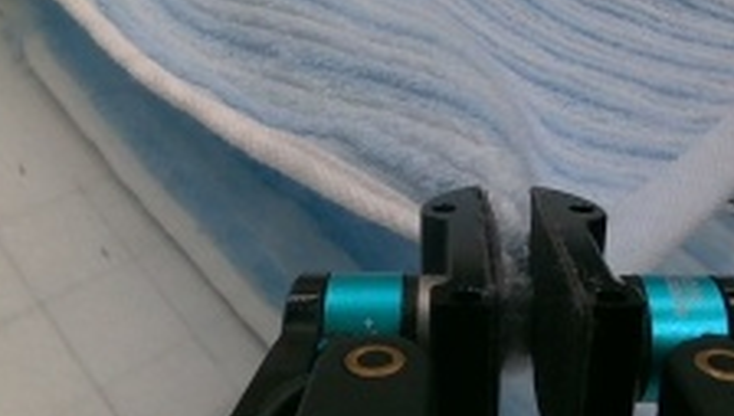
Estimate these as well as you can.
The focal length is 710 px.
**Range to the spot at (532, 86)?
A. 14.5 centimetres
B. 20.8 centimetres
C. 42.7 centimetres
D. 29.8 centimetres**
B

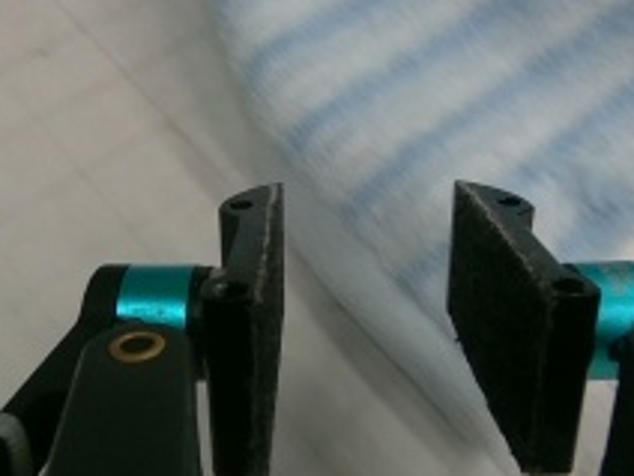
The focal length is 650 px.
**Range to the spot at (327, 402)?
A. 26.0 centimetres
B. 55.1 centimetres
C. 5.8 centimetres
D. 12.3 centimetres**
D

